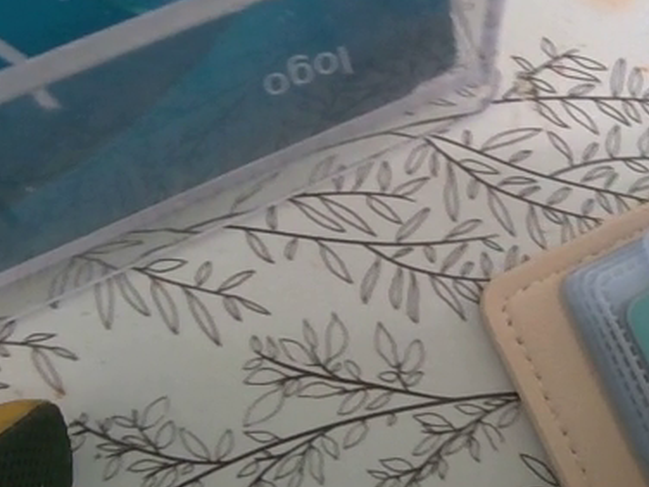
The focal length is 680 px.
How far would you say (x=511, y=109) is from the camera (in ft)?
0.35

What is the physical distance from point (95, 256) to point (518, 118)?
0.07 meters

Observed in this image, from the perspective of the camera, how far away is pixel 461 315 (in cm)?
10.5

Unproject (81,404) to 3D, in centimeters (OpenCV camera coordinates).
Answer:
(-3.5, 2.3, 10.4)

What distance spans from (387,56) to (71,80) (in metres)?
0.04

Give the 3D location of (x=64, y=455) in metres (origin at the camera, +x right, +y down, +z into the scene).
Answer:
(-0.036, 0.029, 0.100)

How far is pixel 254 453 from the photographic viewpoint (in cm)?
10.4

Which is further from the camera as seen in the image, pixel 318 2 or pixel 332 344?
pixel 332 344

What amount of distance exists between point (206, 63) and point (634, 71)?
2.77 inches

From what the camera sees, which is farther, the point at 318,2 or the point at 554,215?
the point at 554,215

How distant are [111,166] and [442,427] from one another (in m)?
0.06

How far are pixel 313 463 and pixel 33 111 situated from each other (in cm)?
6.3

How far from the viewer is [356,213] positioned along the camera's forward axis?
0.344ft

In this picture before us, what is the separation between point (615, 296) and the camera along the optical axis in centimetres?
9.6

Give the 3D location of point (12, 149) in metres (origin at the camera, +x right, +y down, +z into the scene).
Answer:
(-0.035, -0.011, 0.079)

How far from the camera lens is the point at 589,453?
99 mm

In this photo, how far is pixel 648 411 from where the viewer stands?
0.10m

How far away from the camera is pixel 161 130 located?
8.6 centimetres

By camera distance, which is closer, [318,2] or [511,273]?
[318,2]

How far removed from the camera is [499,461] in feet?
0.34
